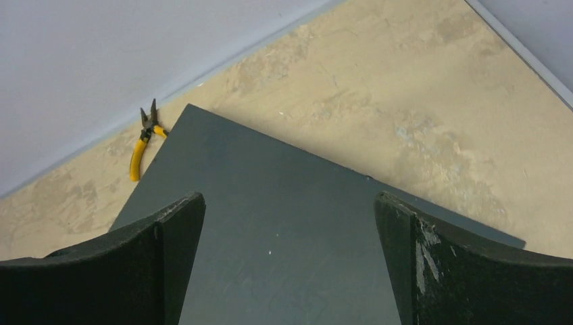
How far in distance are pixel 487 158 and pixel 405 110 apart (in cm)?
10.6

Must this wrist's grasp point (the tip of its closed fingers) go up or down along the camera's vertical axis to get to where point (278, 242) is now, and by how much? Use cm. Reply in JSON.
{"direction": "down", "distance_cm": 5.6}

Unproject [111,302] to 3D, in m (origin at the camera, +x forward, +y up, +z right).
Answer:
(0.072, -0.034, -0.045)

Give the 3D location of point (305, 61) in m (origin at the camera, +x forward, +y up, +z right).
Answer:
(0.453, 0.163, 0.021)

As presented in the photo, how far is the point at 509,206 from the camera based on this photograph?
0.944ft

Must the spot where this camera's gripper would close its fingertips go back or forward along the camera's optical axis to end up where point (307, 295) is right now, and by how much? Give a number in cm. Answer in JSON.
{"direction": "forward", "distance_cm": 13.9}

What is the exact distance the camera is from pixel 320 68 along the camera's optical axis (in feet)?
1.435

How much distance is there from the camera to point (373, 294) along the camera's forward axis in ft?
0.874

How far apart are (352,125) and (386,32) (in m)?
0.155

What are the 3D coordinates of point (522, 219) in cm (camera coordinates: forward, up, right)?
(28.0, -5.0, 22.3)

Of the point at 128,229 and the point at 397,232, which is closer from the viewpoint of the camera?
the point at 128,229

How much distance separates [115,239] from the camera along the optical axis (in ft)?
0.280

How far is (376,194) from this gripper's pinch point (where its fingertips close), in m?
0.175

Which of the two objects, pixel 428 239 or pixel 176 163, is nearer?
pixel 428 239

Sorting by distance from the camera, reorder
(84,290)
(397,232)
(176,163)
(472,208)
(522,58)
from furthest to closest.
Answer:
(176,163)
(522,58)
(472,208)
(397,232)
(84,290)

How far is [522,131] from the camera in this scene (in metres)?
0.308

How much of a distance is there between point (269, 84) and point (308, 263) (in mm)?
287

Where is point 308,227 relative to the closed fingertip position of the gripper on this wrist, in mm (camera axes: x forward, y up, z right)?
(165, -39, 19)

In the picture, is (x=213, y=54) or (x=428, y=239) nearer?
(x=428, y=239)

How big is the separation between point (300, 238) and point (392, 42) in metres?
0.298

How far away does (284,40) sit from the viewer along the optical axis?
48.7cm

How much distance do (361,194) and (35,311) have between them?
0.912ft

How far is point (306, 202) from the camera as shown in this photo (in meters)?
0.325

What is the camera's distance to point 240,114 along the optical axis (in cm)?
46.3

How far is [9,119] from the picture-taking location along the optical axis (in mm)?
481

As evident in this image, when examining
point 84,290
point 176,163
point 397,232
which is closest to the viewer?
point 84,290

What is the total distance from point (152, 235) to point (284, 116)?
351 millimetres
